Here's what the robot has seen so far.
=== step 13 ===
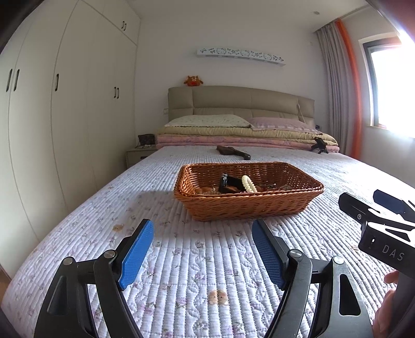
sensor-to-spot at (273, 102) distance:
1636 millimeters
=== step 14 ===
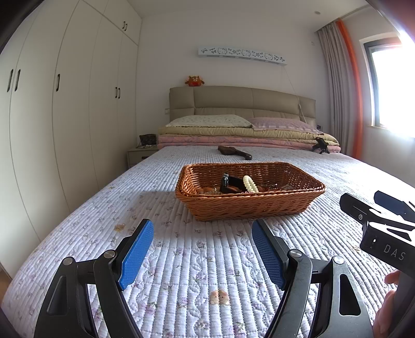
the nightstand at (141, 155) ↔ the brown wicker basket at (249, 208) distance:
1642 millimeters
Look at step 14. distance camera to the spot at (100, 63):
948 millimeters
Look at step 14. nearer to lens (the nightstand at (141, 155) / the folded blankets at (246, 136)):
the folded blankets
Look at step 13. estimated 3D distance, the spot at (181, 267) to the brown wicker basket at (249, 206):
145 millimeters
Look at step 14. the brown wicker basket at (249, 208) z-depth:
259 millimeters
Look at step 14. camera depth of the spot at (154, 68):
1644 millimeters
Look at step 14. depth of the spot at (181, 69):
1654 millimeters
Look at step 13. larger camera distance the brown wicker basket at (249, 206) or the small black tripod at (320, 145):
the small black tripod
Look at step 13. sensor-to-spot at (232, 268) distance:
176 millimeters
